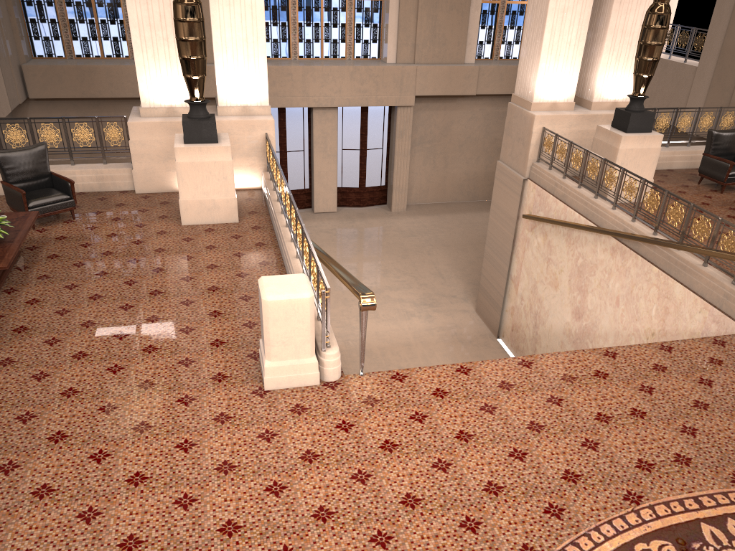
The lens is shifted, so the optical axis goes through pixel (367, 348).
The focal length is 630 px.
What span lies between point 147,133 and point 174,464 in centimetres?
585

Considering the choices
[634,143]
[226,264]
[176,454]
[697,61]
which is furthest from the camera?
[697,61]

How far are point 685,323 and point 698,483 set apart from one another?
10.4 feet

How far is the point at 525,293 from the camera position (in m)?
10.5

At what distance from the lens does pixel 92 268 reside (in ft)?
22.2

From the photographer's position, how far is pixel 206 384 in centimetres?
505

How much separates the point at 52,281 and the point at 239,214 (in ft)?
8.59

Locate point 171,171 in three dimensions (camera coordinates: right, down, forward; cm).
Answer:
(-273, -246, 880)

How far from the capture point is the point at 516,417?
15.8ft

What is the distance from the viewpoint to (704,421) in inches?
191

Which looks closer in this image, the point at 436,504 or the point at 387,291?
the point at 436,504

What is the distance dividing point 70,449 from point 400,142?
13598 mm

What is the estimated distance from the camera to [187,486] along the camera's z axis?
4088 mm

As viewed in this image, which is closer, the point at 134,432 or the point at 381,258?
the point at 134,432

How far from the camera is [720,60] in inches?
485

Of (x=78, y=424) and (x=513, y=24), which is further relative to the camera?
(x=513, y=24)

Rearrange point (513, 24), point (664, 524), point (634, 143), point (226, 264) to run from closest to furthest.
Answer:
point (664, 524) → point (226, 264) → point (634, 143) → point (513, 24)

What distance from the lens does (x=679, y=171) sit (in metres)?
10.7

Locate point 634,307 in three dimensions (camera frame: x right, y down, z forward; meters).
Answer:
(3.27, -0.50, 7.76)

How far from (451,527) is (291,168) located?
13946 mm

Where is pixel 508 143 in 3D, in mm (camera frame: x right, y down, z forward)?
(2357, -3414, 10567)

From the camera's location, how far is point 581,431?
470cm

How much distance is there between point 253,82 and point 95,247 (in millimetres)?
3298
